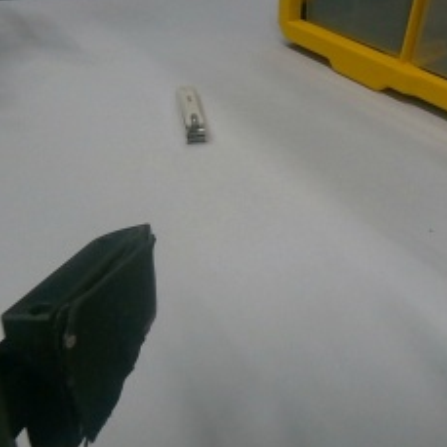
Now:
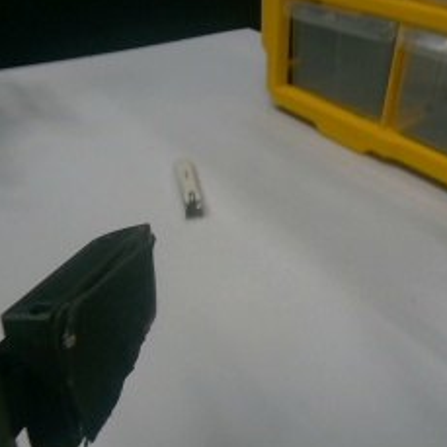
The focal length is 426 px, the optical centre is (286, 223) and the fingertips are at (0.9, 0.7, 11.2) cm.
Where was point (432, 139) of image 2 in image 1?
out of view
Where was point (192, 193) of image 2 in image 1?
[195, 116]
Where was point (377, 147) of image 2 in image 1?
[396, 83]
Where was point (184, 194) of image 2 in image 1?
[186, 117]
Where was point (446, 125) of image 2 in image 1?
out of view
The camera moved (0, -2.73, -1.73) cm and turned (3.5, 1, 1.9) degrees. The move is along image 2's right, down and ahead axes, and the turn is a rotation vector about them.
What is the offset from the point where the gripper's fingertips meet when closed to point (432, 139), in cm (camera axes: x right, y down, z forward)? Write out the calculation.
In image 1: out of view, so can't triangulate
Depth by eye ≈ 32.3 cm
Right of the camera = (x - centre x) × depth / focal length = (432 - 286) × 32.3 / 426 = 11.1 cm
Down from the camera = (y - centre y) × depth / focal length = (139 - 223) × 32.3 / 426 = -6.4 cm
Offset = (right, down, depth) - fingertips = (11.1, -6.4, 32.3) - (0.9, 0.7, 11.2) = (10.2, -7.1, 21.1) cm
Between the fingers? no
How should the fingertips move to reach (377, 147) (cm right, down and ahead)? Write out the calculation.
In image 1: (396, 83)
Lens distortion: small
Without the rotation = (396, 83) rotated by (-3.5, -1, -1.9) degrees = (382, 108)
Disparity in y = 108 - 147 = -39 px
Pixels from centre = 108 - 223 = -115 px
Depth = (focal length × move down - pixels from centre × move ahead) / disparity = (426 × (-2.73) - (-115) × (-1.73)) / (-39) = (-1162.98 - 198.95) / (-39) = -1361.93 / (-39) = 34.9 cm
Right of the camera = (x - centre x) × depth / focal length = (377 - 286) × 34.9 / 426 = 7.5 cm
Down from the camera = (y - centre y) × depth / focal length = (147 - 223) × 34.9 / 426 = -6.2 cm
Offset = (right, down, depth) - fingertips = (7.5, -6.2, 34.9) - (0.9, 0.7, 11.2) = (6.6, -6.9, 23.7) cm
Between the fingers? no
